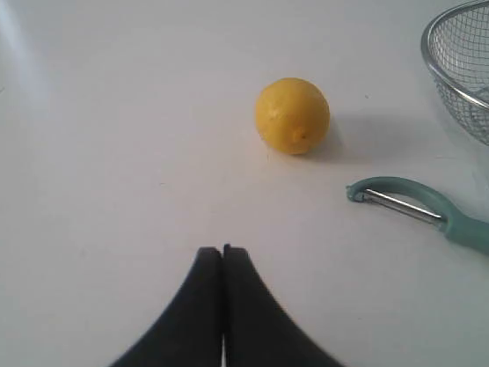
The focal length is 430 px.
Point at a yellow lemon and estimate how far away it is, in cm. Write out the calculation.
Pixel: (292, 117)
Opposite edges: (292, 77), (292, 155)
Span in pixels = 155 - 77 = 78 px
True span ≈ 5.6 cm
Depth = focal length * true span / span in pixels = 430 * 5.6 / 78 = 30.9 cm
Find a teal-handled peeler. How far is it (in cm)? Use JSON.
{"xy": [428, 212], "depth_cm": 27.1}
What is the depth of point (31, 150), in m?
0.356
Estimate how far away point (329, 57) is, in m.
0.438
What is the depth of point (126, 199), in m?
0.308
